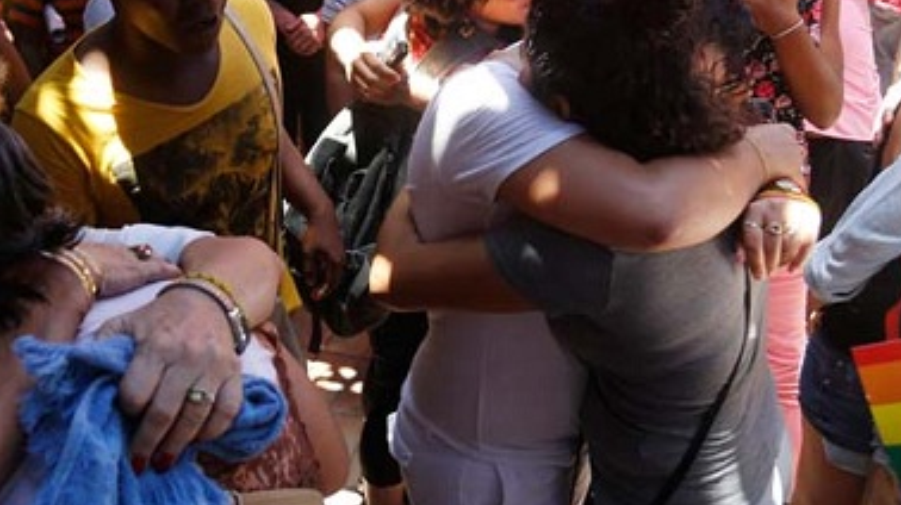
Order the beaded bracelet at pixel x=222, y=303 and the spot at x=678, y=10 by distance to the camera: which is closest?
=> the beaded bracelet at pixel x=222, y=303
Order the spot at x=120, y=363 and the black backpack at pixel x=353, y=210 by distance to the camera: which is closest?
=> the spot at x=120, y=363
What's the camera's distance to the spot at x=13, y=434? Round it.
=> about 67 centimetres
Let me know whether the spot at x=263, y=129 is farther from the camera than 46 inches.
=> yes
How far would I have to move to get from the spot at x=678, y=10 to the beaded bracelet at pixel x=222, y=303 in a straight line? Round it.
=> about 50 centimetres
